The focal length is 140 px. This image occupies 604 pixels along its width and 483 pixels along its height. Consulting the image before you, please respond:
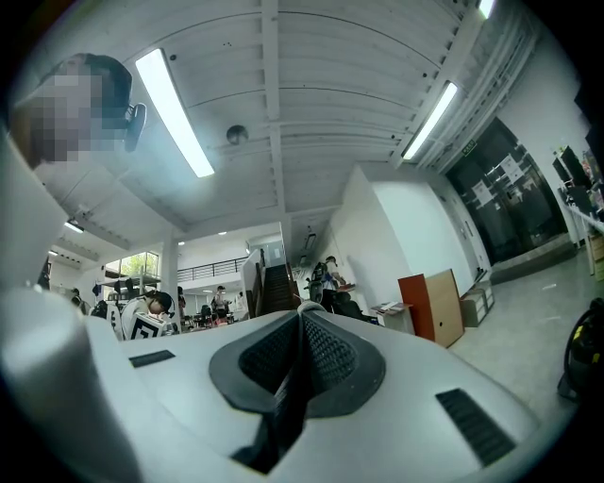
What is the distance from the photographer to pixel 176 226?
7.112 feet

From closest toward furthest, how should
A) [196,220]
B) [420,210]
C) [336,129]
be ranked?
[336,129], [420,210], [196,220]

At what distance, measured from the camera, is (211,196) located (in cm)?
206.3

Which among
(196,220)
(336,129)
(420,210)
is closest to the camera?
(336,129)

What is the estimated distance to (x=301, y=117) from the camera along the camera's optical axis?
4.242 ft

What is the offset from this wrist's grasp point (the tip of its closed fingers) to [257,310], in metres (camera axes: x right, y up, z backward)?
(-1.414, -2.259, -4.183)

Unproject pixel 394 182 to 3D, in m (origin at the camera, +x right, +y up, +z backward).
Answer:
(1.550, 0.953, -1.992)

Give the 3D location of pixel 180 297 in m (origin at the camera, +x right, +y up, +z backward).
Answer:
(-3.390, -1.620, -3.165)

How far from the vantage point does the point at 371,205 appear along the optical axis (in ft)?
6.559

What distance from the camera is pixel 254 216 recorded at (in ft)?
8.797

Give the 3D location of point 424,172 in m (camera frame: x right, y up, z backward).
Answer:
(2.559, 1.417, -2.225)

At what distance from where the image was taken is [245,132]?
100.2 centimetres

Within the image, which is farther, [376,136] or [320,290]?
[320,290]

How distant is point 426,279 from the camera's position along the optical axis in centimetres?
124.8

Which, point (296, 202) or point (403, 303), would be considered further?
point (296, 202)

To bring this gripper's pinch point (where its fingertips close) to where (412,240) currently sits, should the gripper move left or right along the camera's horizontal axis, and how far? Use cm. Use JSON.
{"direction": "right", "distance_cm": 150.9}

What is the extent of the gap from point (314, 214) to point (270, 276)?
4701mm

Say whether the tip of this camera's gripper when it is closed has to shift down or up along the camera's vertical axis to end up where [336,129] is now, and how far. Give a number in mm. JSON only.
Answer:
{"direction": "up", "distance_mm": 1457}

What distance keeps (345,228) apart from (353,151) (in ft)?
5.139

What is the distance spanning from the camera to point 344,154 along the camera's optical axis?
1916 millimetres

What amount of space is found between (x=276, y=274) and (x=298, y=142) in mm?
6364

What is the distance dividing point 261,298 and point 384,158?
5768 millimetres

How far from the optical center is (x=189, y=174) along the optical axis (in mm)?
1527

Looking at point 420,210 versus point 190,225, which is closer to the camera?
point 420,210

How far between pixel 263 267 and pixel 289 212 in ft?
17.700

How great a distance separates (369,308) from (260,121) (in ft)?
11.223

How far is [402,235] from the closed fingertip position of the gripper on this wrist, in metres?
2.037
